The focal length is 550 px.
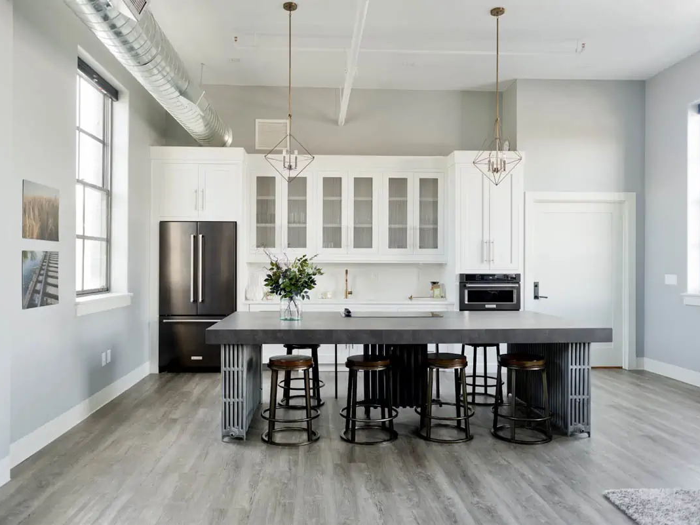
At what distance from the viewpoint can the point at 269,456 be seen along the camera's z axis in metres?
3.48

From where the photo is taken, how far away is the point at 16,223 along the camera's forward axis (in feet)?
10.3

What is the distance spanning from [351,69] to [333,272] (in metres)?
2.68

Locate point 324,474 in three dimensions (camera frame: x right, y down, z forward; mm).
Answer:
(-153, 1244, 3200)

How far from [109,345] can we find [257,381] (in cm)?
144

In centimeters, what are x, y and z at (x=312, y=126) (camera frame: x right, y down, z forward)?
(-48, -172, 691)

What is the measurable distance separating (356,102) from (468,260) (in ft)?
8.12

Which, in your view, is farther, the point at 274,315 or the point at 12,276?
the point at 274,315

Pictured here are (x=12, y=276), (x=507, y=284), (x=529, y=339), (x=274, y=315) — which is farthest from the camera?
(x=507, y=284)

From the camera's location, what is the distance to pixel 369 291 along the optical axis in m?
6.99

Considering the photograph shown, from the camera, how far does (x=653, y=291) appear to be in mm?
6441

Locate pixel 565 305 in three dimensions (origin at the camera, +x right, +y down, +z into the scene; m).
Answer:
(2.61, 0.52, 6.66)

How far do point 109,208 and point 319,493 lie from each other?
367 centimetres

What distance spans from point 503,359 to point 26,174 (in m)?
3.45

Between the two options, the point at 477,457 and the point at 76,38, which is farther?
the point at 76,38

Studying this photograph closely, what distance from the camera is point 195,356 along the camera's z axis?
20.2ft

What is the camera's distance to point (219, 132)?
618 cm

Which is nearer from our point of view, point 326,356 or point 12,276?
point 12,276

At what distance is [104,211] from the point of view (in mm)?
5160

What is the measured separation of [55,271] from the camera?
149 inches

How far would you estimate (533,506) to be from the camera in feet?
9.19

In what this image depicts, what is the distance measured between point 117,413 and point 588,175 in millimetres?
5723

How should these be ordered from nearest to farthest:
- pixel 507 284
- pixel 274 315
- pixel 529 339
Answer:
pixel 529 339 → pixel 274 315 → pixel 507 284
